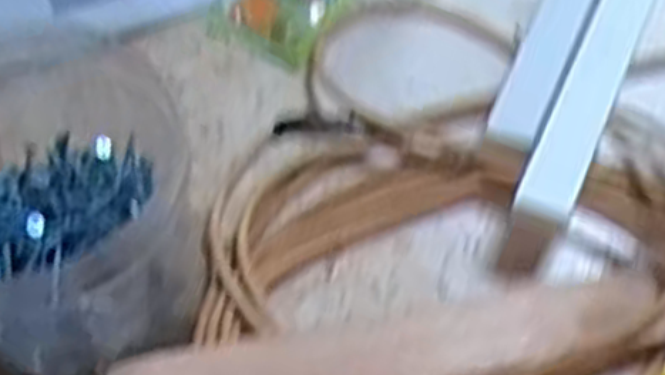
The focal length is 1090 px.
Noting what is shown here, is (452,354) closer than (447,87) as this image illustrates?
Yes

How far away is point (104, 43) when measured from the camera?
0.713 m

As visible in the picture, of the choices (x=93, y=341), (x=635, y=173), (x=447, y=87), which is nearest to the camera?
(x=93, y=341)

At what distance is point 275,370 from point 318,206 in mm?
126

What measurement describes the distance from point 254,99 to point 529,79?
17.3 centimetres

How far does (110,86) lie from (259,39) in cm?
10.1

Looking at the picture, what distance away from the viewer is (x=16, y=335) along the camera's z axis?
0.559 m

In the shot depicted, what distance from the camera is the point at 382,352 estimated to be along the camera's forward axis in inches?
22.23

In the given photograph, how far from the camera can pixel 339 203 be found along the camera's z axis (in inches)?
25.49

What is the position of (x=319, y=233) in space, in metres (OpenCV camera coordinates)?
(-0.007, 0.027, 0.637)

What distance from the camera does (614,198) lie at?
61.7cm

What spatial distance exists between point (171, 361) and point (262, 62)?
23.2 cm

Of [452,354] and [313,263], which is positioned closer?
[452,354]

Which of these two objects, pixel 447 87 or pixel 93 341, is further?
pixel 447 87

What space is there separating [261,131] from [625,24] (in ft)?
0.775

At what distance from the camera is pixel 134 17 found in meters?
0.728

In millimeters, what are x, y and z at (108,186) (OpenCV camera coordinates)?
(-122, -1, 601)

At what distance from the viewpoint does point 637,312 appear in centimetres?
57.3

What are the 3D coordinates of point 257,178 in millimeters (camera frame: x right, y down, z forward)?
(-45, -5, 654)

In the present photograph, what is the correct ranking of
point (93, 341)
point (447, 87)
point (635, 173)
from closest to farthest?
point (93, 341) < point (635, 173) < point (447, 87)

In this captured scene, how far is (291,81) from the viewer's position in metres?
0.699

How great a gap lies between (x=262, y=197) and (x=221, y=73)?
10.2cm

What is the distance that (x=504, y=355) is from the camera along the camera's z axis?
1.823ft
